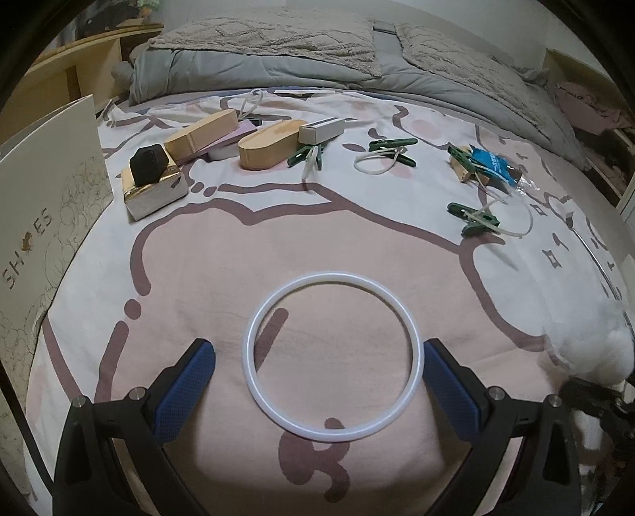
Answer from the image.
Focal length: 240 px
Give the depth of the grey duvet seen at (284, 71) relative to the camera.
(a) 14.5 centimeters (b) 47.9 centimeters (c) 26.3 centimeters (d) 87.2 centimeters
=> b
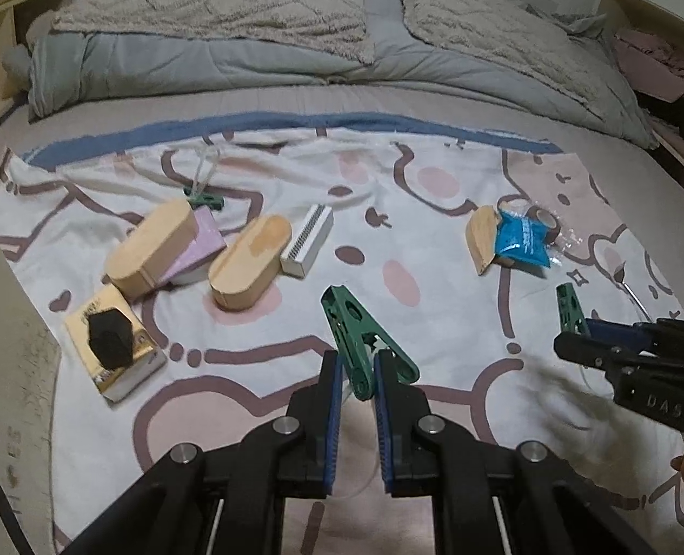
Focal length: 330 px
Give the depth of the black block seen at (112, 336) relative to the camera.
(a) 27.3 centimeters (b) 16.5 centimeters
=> b
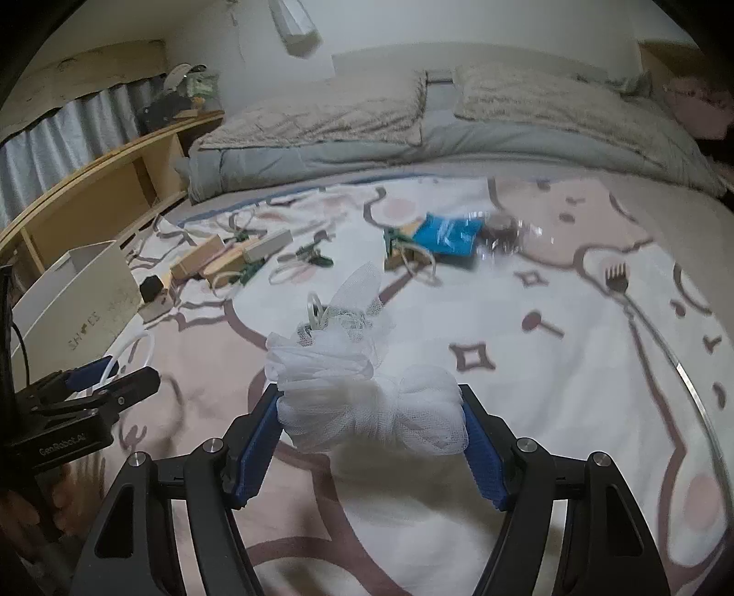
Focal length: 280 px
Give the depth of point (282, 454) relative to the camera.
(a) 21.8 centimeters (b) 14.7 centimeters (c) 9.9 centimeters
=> b
